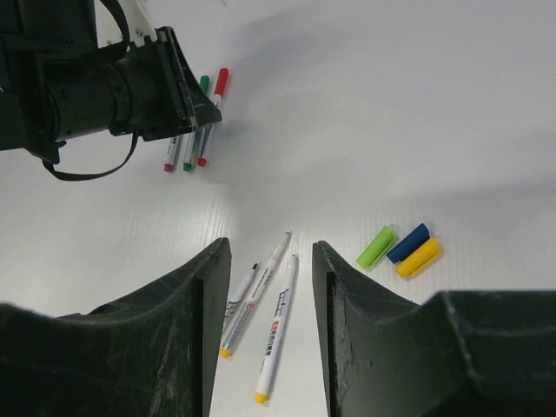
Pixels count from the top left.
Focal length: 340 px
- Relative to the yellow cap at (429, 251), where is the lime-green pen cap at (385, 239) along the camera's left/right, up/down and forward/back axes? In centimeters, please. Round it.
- 3 centimeters to the left / 1 centimeter up / 2 centimeters forward
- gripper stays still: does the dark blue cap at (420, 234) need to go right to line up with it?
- no
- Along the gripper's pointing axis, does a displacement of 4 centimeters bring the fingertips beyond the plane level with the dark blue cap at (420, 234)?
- no
